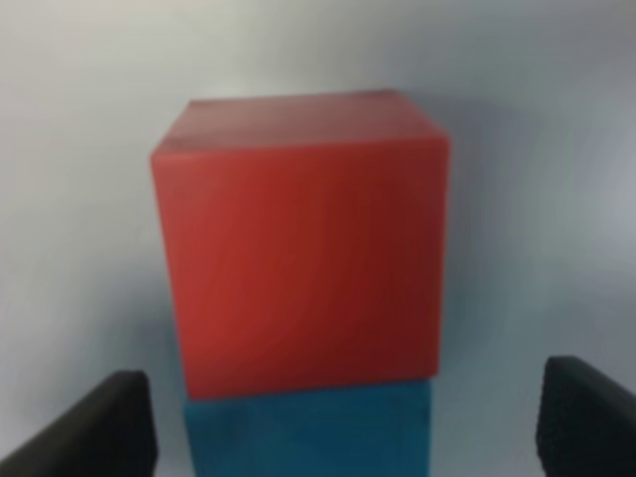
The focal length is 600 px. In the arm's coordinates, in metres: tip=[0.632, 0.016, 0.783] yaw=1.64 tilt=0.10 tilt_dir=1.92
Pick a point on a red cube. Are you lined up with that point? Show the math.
Red cube: at (299, 239)
Spot straight below the gripper: (332, 390)
Gap right in the picture ≈ -0.008 m
Gap up in the picture ≈ 0.040 m
Picture right, in the arm's axes = (cos(yaw), sin(yaw)) = (cos(1.64), sin(1.64)) = (-0.069, 0.998)
Picture up, in the arm's axes = (-sin(yaw), cos(yaw)) = (-0.998, -0.069)
Move = gap right * picture right + gap up * picture up = -0.008 * (-0.069, 0.998) + 0.040 * (-0.998, -0.069) = (-0.039, -0.011) m
Target = tip + move = (0.632, 0.016) + (-0.039, -0.011) = (0.593, 0.005) m
Distance to move = sqrt((-0.039)^2 + (-0.011)^2) = 0.041 m
Lined up (within 0.02 m)? 0.041 >= 0.02, so no
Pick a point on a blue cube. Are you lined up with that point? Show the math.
Blue cube: at (309, 432)
Spot straight below the gripper: (332, 390)
Gap right in the picture ≈ -0.007 m
Gap up in the picture ≈ 0.005 m (measured parallel to the ground, though from here the point appears below the landing spot)
Picture right, in the arm's axes = (cos(yaw), sin(yaw)) = (cos(1.64), sin(1.64)) = (-0.069, 0.998)
Picture up, in the arm's axes = (-sin(yaw), cos(yaw)) = (-0.998, -0.069)
Move = gap right * picture right + gap up * picture up = -0.007 * (-0.069, 0.998) + 0.005 * (-0.998, -0.069) = (-0.005, -0.007) m
Target = tip + move = (0.632, 0.016) + (-0.005, -0.007) = (0.627, 0.009) m
Distance to move = sqrt((-0.005)^2 + (-0.007)^2) = 0.009 m
Lined up (within 0.02 m)? 0.009 < 0.02, so yes
